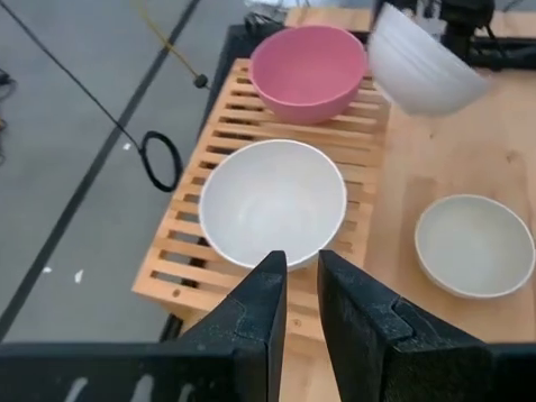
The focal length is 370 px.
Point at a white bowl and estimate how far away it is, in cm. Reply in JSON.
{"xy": [271, 204], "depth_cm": 41.8}
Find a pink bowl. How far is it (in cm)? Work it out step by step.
Pixel: (309, 64)
Edge pixels: (251, 74), (363, 74)
Apparent span = 363 - 251 = 112 px
Real span ≈ 14.2 cm
Distance from the camera = focal length · real span / apparent span = 370 · 14.2 / 112 = 46.9 cm
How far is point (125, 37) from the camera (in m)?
2.438
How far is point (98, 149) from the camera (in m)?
1.952
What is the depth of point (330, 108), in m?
0.443
